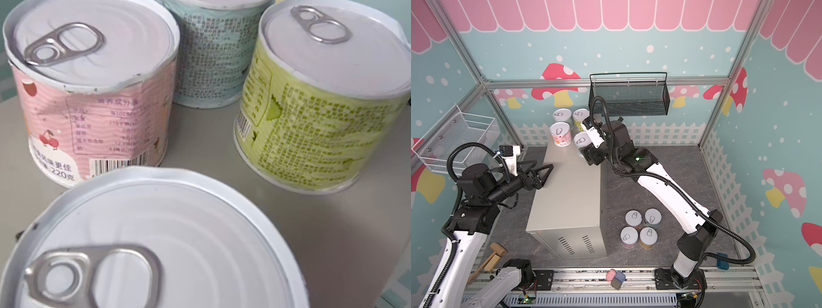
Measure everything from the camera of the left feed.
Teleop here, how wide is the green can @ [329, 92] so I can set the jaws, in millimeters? 67 millimeters.
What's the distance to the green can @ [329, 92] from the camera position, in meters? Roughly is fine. 0.15 meters.
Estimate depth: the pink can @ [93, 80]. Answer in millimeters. 149 millimeters.
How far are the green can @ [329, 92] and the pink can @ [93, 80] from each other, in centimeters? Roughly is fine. 9 centimeters.
